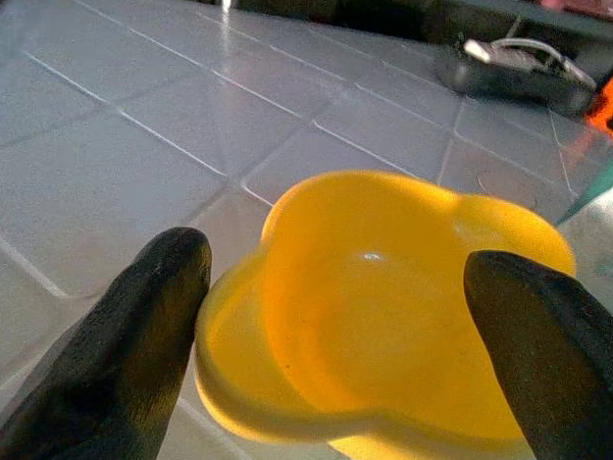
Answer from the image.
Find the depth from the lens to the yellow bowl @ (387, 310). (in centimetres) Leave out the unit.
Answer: 17.1
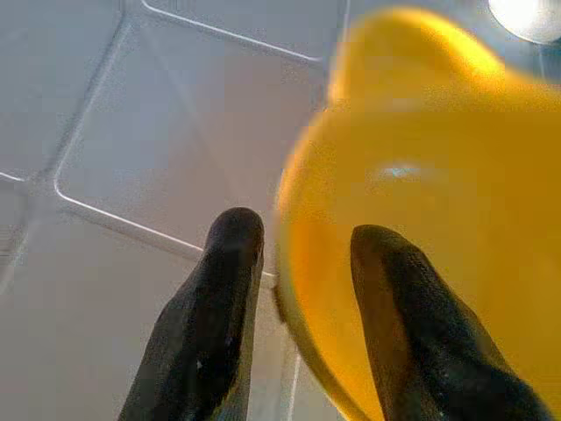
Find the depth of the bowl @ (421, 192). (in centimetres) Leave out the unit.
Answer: 13.7
